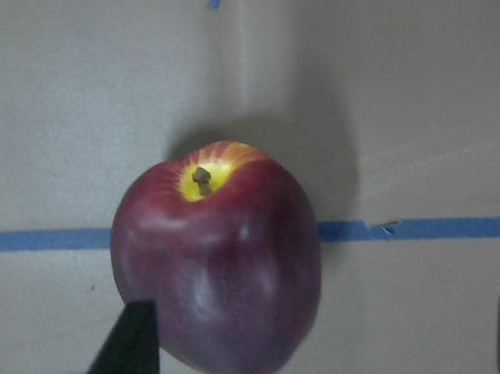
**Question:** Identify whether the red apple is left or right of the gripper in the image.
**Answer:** Going by the photo, left.

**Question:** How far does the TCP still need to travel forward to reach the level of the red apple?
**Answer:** 23 millimeters or so.

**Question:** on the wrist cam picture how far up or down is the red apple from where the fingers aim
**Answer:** You need 15 millimeters up.

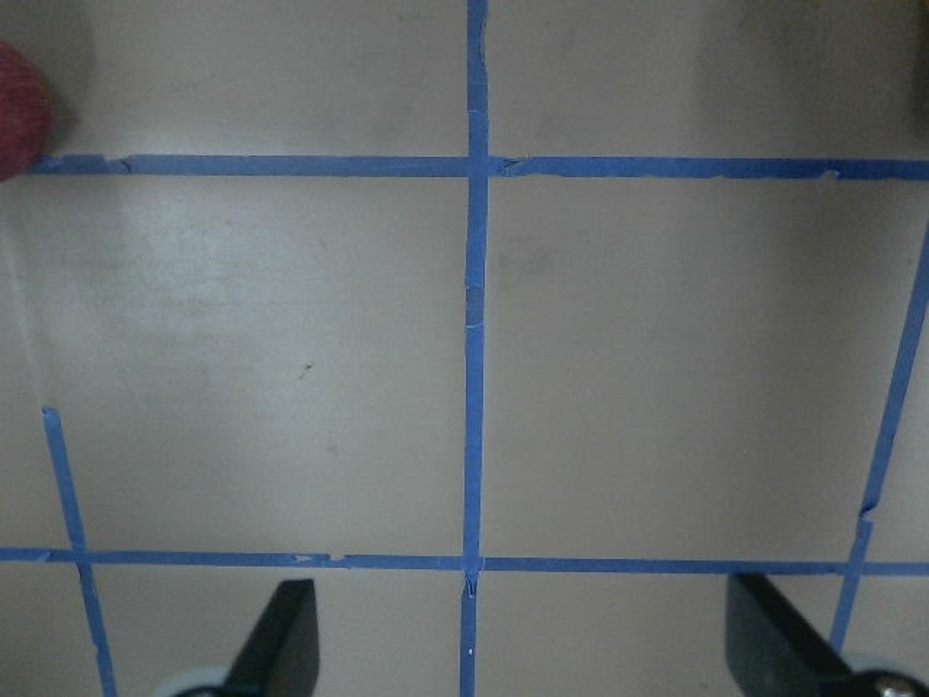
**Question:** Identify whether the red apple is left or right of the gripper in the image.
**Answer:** Going by the photo, left.

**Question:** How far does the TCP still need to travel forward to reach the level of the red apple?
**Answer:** 167 millimeters or so.

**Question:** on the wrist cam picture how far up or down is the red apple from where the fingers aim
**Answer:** You need 156 millimeters up.

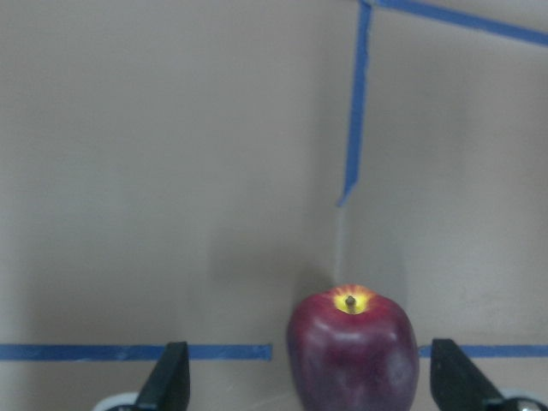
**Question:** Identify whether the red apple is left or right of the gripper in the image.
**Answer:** Going by the photo, right.

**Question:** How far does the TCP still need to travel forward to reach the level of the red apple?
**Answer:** 85 millimeters or so.

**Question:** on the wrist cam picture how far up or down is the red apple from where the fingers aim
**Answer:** You need 43 millimeters down.

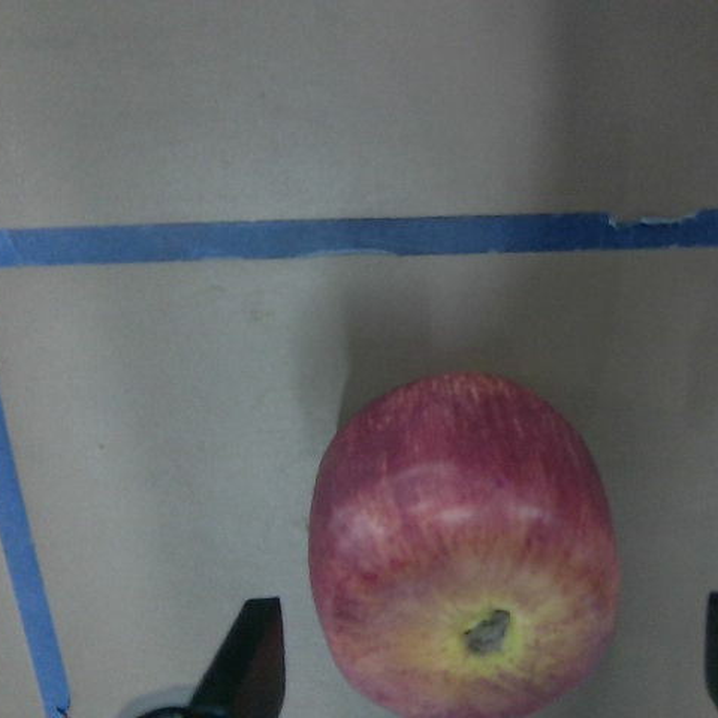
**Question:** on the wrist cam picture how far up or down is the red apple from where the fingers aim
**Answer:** You need 20 millimeters up.

